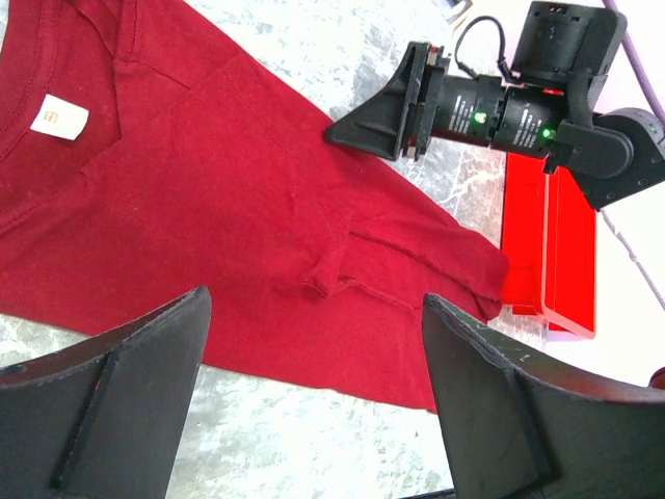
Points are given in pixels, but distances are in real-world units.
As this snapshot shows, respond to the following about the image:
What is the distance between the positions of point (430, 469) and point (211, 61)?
53.0cm

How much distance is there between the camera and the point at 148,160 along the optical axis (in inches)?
11.66

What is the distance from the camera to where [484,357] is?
0.286ft

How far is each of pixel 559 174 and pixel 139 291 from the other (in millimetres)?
931

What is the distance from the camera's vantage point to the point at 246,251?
0.352m

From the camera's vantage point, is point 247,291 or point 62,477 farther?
point 247,291

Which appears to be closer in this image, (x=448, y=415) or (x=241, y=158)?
(x=448, y=415)

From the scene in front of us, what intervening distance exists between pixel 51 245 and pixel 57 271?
0.66 inches

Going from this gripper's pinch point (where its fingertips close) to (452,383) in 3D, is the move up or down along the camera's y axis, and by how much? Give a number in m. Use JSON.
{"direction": "down", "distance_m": 0.018}

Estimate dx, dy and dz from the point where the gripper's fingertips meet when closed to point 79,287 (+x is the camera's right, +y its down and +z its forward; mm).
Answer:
(-158, 5, 114)

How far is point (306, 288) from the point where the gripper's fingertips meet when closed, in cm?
24.6

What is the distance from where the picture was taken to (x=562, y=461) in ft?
0.197

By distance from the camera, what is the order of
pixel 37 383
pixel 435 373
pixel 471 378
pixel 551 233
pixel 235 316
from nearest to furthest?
pixel 37 383 < pixel 471 378 < pixel 435 373 < pixel 235 316 < pixel 551 233

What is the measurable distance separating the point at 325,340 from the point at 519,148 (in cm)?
25.5

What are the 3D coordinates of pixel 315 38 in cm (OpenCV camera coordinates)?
(-1.7, -22.5, 42.6)

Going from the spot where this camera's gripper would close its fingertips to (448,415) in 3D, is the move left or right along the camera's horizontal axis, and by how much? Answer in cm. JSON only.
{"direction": "right", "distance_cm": 3.9}

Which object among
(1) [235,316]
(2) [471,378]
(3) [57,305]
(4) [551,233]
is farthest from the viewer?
(4) [551,233]

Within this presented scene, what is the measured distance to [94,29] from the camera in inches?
11.02

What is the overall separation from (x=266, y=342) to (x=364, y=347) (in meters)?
0.129

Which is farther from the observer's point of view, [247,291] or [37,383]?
[247,291]

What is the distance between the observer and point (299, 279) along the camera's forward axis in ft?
1.267

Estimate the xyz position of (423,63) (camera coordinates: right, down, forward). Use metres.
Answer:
(0.077, -0.156, 0.335)

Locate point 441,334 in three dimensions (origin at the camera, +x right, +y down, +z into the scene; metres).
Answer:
(0.033, 0.025, 0.123)

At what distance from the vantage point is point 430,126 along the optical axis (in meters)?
0.357

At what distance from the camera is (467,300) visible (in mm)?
595

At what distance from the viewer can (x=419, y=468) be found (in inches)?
19.91

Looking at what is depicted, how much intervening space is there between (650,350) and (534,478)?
0.868 meters
